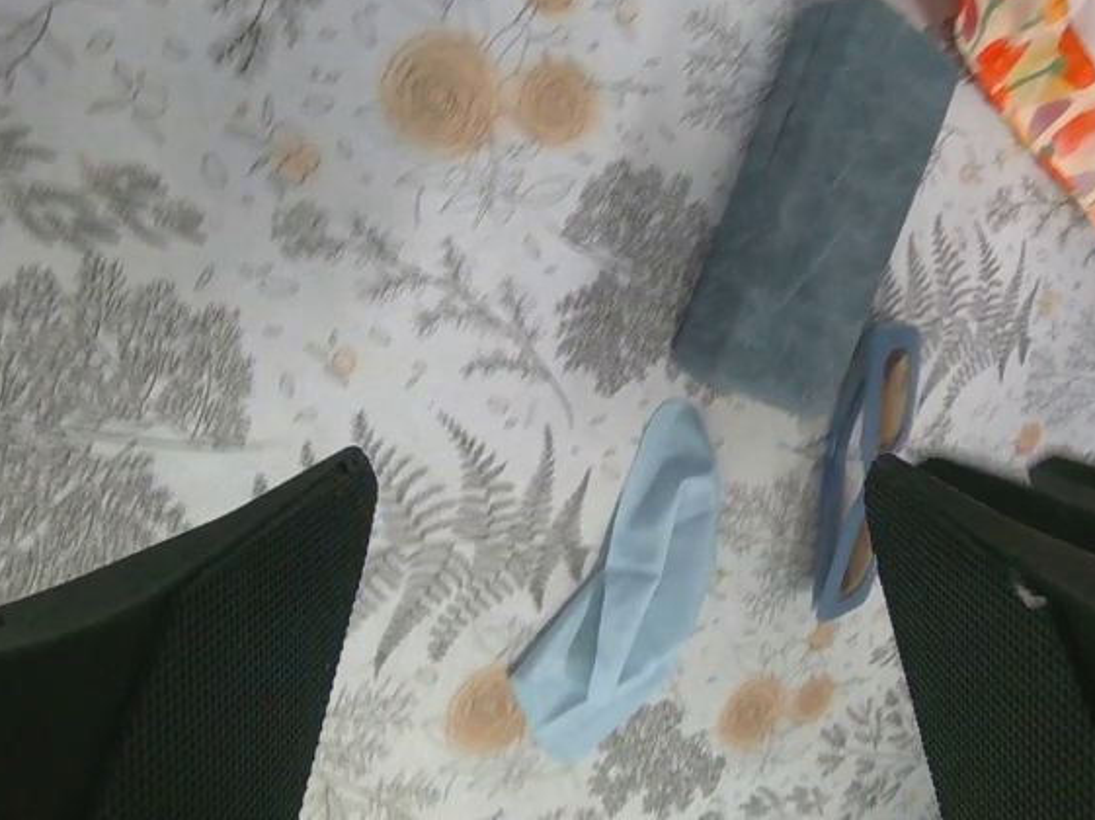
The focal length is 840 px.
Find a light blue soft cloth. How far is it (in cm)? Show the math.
Location: (598, 662)
Opposite edges: (548, 755), (712, 450)
Apparent size = √((712 − 548)² + (755 − 450)²) = 346 px
True size ≈ 15.0 cm
Distance from the camera = focal length × true size ÷ apparent size = 840 × 15.0 ÷ 346 = 36.4 cm
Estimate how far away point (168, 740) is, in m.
0.083
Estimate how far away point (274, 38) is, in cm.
24.5
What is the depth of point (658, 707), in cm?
38.9
